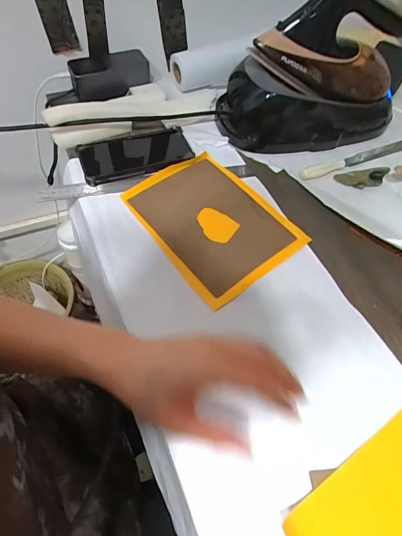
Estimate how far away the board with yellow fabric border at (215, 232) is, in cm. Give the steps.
Edge pixels: (167, 167), (257, 280)
Physical span ≈ 19.9 cm
Span in the image = √((257 - 167)² + (280 - 167)²) = 144 px
Focal length ≈ 340 px
Depth = focal length · physical span / span in the image = 340 · 19.9 / 144 = 47.0 cm
